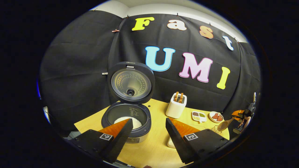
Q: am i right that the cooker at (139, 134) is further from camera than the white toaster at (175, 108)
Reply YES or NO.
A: NO
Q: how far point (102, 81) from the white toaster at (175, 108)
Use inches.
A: 37.5 in
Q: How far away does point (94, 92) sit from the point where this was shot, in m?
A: 0.783 m
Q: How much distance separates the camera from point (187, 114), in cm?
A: 58.8 cm
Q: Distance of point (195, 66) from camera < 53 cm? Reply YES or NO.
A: NO
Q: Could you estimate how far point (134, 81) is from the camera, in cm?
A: 35.7 cm
